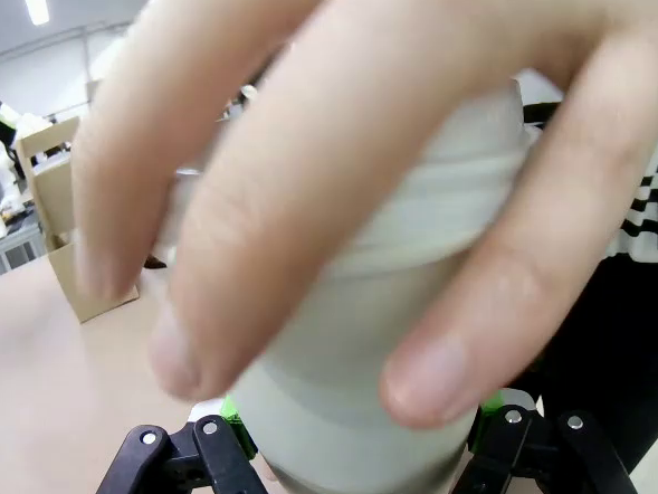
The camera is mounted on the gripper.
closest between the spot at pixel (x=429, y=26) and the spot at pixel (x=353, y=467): The spot at pixel (x=429, y=26)
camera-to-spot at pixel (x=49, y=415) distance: 0.266 m
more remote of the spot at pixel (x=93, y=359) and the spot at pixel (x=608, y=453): The spot at pixel (x=93, y=359)
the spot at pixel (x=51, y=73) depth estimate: 4.564 m
